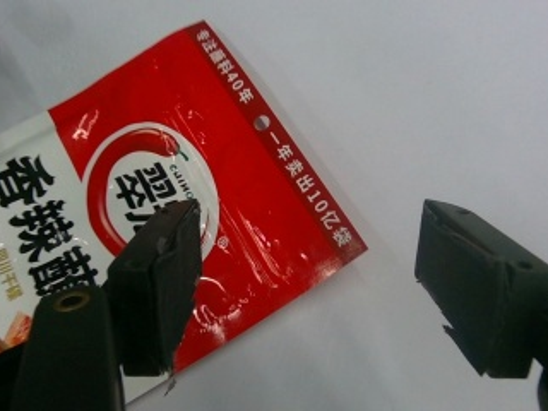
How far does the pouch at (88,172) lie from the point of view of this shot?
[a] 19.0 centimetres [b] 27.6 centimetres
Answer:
[a]
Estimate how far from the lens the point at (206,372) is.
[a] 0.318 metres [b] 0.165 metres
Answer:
[b]
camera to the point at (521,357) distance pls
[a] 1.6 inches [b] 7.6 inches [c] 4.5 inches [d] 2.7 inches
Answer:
[d]
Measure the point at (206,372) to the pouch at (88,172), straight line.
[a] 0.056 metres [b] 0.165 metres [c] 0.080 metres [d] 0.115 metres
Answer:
[d]
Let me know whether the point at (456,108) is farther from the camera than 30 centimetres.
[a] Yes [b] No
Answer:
[b]
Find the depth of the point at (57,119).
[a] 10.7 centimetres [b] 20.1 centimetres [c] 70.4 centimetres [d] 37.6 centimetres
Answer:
[b]
